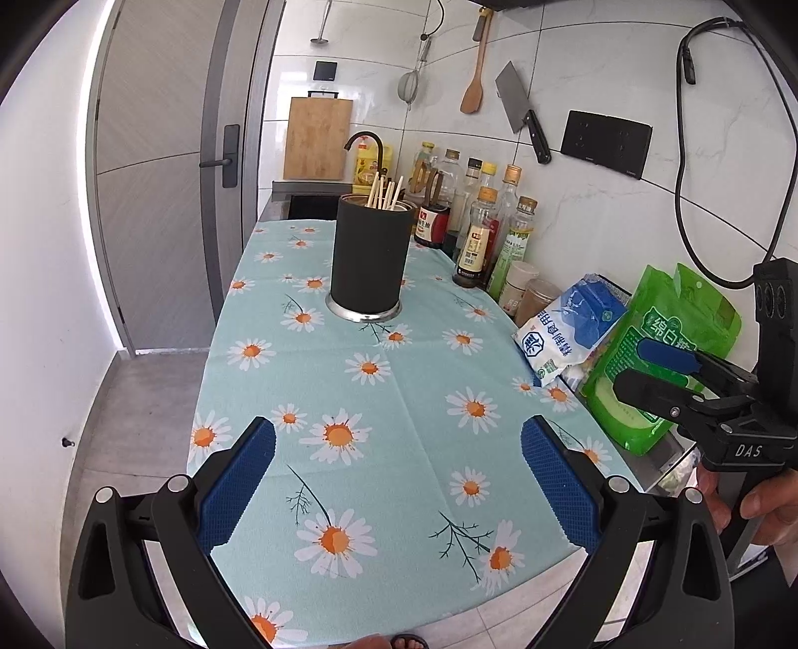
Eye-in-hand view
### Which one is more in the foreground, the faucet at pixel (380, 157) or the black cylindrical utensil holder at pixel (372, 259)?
the black cylindrical utensil holder

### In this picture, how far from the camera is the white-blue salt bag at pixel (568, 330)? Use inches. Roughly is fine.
~16 inches

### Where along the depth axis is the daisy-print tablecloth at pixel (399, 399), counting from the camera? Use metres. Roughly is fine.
~0.33 metres

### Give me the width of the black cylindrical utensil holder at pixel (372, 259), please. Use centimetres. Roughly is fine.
~10 centimetres

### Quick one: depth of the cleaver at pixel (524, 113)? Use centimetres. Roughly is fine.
~47 centimetres

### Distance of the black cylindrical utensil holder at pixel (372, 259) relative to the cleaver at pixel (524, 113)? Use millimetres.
~456 millimetres

